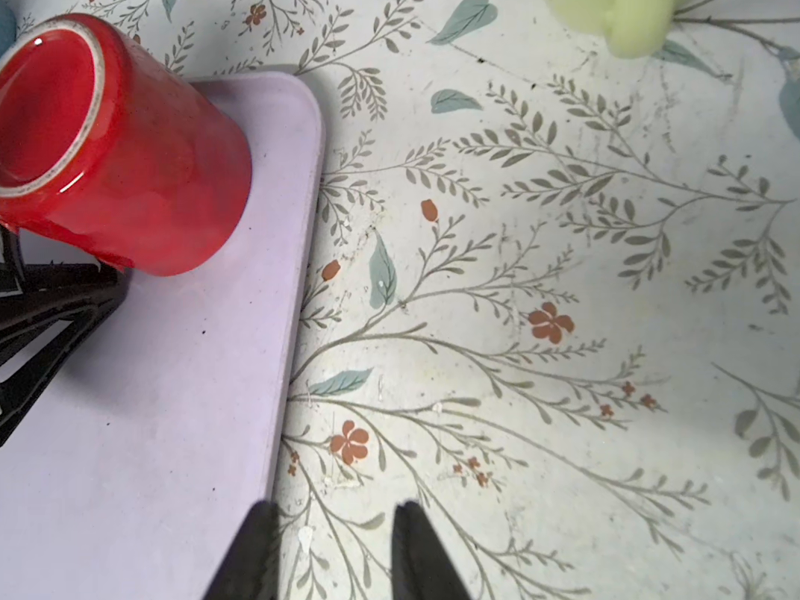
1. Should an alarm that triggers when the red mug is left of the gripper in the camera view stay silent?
No.
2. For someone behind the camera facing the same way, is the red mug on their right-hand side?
No.
